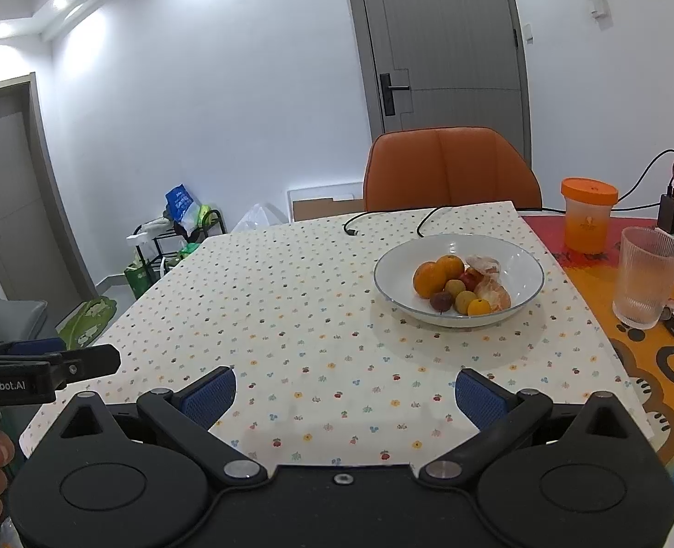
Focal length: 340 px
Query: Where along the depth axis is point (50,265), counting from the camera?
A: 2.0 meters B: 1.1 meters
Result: A
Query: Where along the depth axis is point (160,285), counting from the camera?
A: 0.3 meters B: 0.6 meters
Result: B
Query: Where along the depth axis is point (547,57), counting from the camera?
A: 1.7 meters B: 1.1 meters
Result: B
